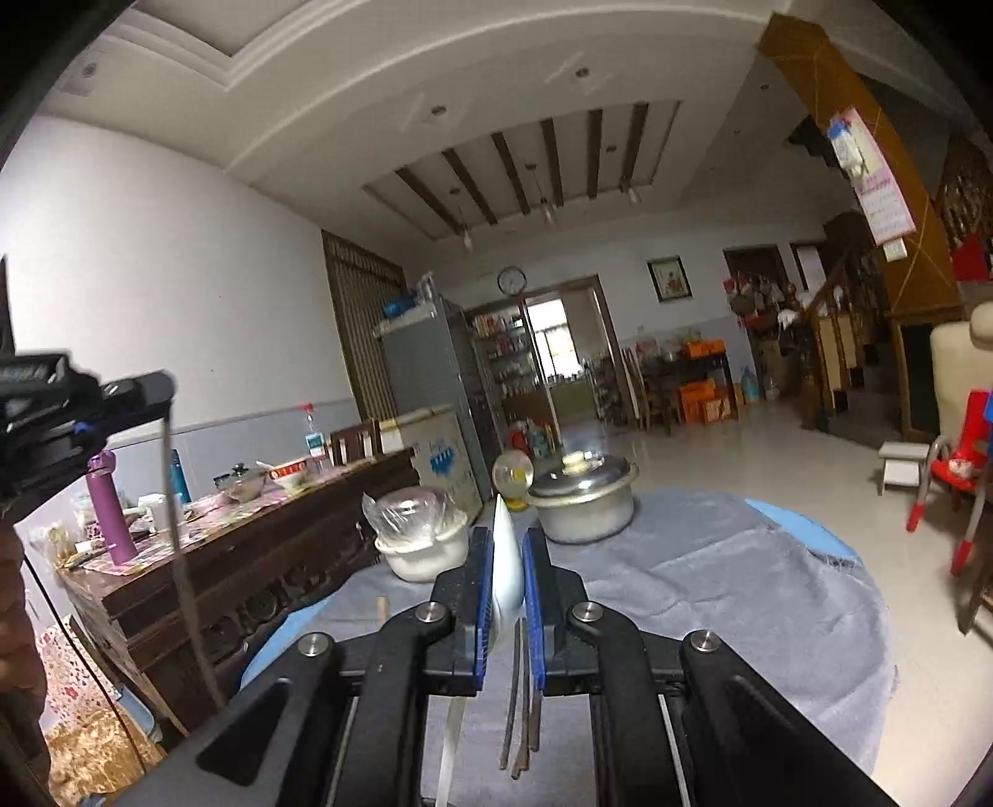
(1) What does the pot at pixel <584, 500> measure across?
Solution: 19.1 cm
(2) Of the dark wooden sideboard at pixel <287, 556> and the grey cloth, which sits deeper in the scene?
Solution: The dark wooden sideboard
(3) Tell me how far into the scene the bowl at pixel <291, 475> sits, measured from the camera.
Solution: 88.7 cm
